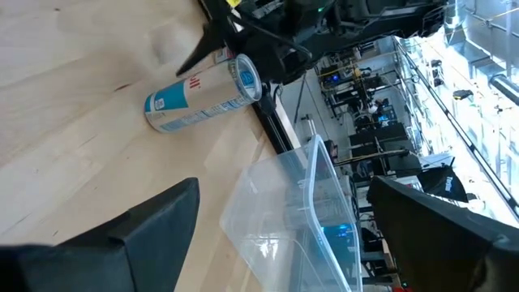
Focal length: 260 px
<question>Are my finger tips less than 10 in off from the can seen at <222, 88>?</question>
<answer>yep</answer>
